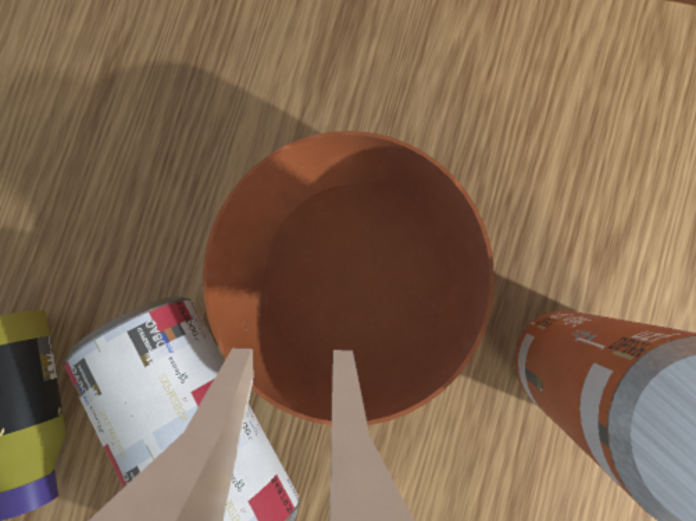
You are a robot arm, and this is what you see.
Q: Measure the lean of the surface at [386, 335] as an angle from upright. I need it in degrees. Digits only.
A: 90
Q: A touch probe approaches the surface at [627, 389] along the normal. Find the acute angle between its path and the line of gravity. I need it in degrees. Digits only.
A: 46
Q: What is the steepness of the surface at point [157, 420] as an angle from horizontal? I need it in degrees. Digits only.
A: 17
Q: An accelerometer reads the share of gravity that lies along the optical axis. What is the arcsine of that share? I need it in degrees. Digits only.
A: 82
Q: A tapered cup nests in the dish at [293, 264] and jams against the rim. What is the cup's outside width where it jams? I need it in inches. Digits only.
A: 5.0
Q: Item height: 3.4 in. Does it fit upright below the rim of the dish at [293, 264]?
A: no
